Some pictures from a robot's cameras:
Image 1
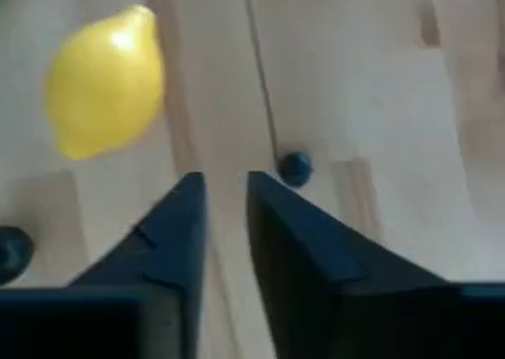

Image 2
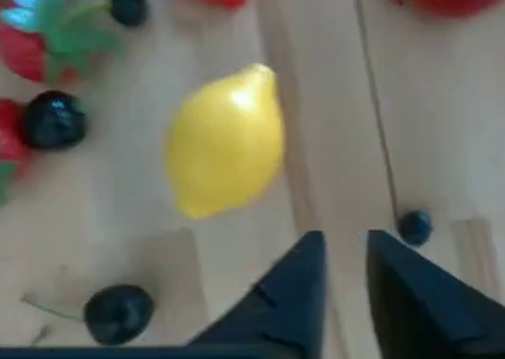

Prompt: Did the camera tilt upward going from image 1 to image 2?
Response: yes

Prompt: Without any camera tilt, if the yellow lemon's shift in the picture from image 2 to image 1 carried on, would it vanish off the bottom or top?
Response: top

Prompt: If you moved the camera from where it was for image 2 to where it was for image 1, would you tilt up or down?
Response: down

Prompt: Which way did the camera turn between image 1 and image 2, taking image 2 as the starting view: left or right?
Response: right

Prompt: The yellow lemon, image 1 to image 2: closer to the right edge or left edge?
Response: right edge

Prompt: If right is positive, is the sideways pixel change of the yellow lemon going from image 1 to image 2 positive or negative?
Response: positive

